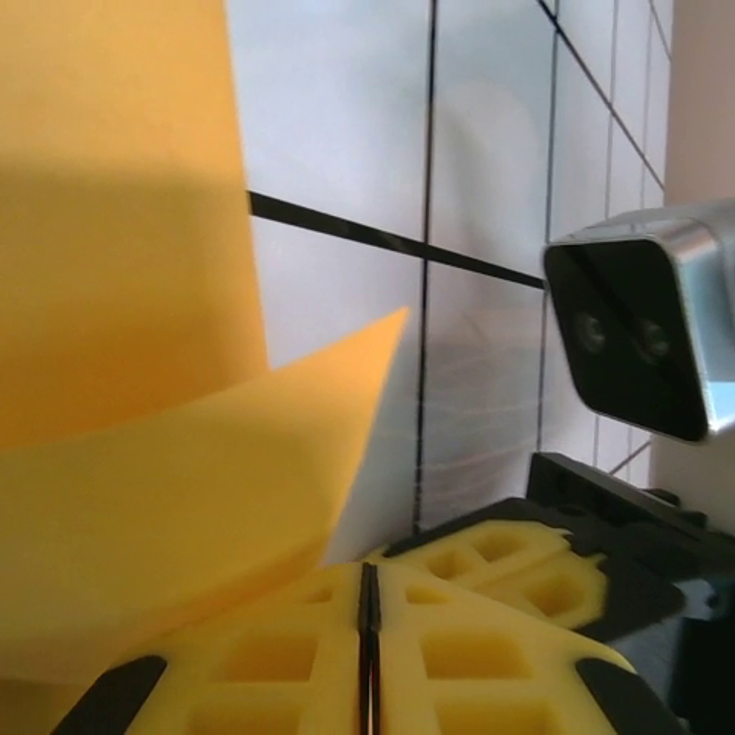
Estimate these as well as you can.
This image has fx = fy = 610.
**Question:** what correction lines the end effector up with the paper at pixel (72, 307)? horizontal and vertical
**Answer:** Left 3.8 centimetres / up 4.5 centimetres.

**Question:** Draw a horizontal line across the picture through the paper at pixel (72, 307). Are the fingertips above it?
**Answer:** No.

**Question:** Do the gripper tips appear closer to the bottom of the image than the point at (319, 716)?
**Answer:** No.

